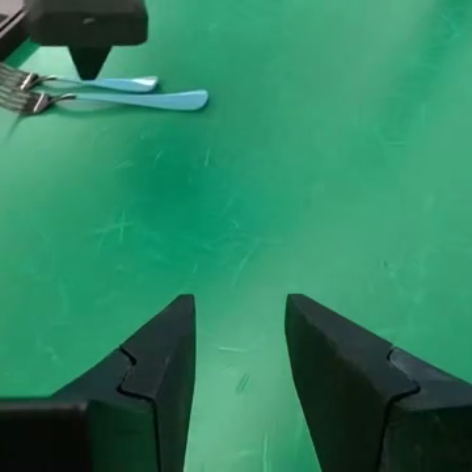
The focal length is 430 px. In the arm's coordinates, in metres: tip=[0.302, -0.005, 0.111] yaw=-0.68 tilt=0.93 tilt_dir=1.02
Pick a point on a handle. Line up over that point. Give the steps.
Handle: at (190, 100)
Spot straight below the gripper: (267, 405)
Error right in the image ≈ -0.039 m
Error up in the image ≈ 0.225 m
Image right, in the arm's axes = (cos(yaw), sin(yaw)) = (cos(-0.68), sin(-0.68)) = (0.778, -0.629)
Image up, in the arm's axes = (-sin(yaw), cos(yaw)) = (0.629, 0.778)
Move = error right × image right + error up × image up = -0.039 × (0.778, -0.629) + 0.225 × (0.629, 0.778) = (0.111, 0.200) m
Target = tip + move = (0.302, -0.005) + (0.111, 0.200) = (0.413, 0.195) m
Distance to move = √(0.111² + 0.200²) = 0.229 m
Lined up before moving (within 0.02 m)? 0.229 ≥ 0.02, so no
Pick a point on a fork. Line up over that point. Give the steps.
Fork: at (21, 79)
Spot straight below the gripper: (267, 405)
Error right in the image ≈ -0.201 m
Error up in the image ≈ 0.295 m
Image right, in the arm's axes = (cos(yaw), sin(yaw)) = (cos(-0.68), sin(-0.68)) = (0.778, -0.629)
Image up, in the arm's axes = (-sin(yaw), cos(yaw)) = (0.629, 0.778)
Move = error right × image right + error up × image up = -0.201 × (0.778, -0.629) + 0.295 × (0.629, 0.778) = (0.029, 0.356) m
Target = tip + move = (0.302, -0.005) + (0.029, 0.356) = (0.331, 0.351) m
Distance to move = √(0.029² + 0.356²) = 0.357 m
Lined up before moving (within 0.02 m)? 0.357 ≥ 0.02, so no
